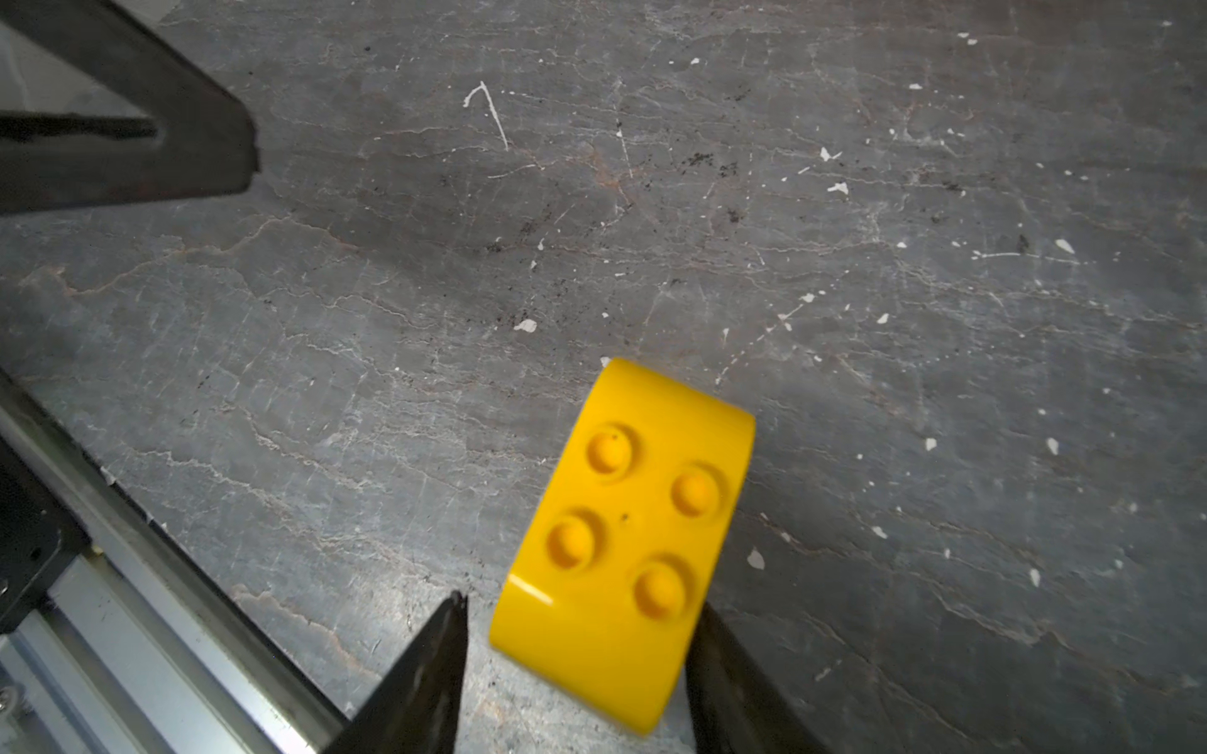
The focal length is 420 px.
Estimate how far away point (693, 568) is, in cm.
7.2
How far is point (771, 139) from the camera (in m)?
0.264
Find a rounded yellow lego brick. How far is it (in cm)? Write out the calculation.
Pixel: (601, 601)
Endpoints: (539, 505), (710, 579)
Size in the image = sqrt((710 - 539)^2 + (579 - 505)^2) = 186 px
Physical size ≈ 3.2 cm
Distance from the camera = focal length * physical size / size in the image = 420 * 3.2 / 186 = 7.2 cm
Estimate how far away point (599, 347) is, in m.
0.232
